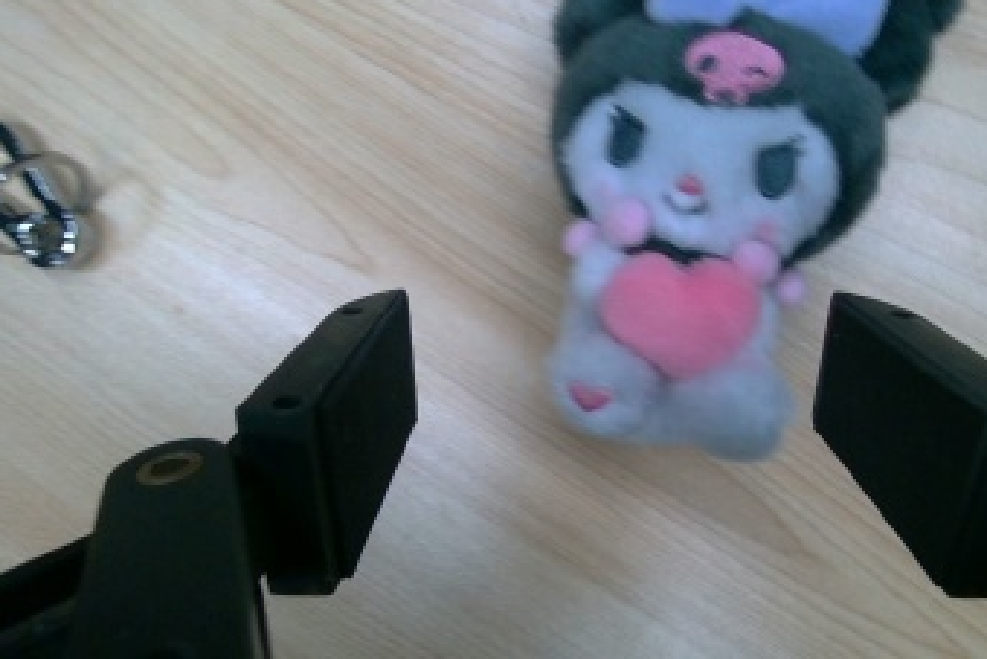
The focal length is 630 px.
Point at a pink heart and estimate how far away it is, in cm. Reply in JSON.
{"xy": [677, 312], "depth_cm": 12.4}
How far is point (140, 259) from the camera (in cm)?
17.7
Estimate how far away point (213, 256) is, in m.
0.176
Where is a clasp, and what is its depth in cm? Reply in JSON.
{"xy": [21, 193], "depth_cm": 17.7}
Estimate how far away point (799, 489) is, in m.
0.175
